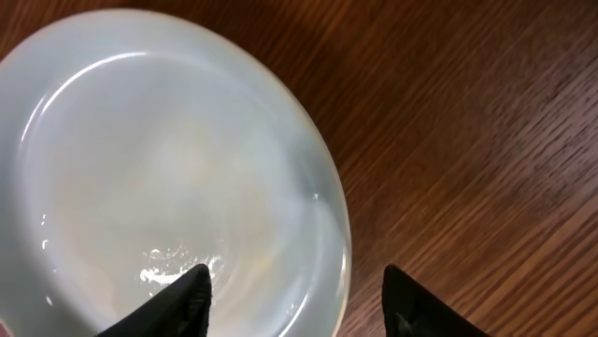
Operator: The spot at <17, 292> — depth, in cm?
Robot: 15.8 centimetres
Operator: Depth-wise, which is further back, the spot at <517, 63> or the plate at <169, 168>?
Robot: The plate at <169, 168>
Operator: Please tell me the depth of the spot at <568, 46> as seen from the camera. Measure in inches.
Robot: 4.3 inches
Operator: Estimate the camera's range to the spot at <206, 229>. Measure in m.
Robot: 0.144 metres
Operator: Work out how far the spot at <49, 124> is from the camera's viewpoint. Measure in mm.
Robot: 144 millimetres
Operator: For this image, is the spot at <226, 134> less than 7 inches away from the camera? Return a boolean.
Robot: True
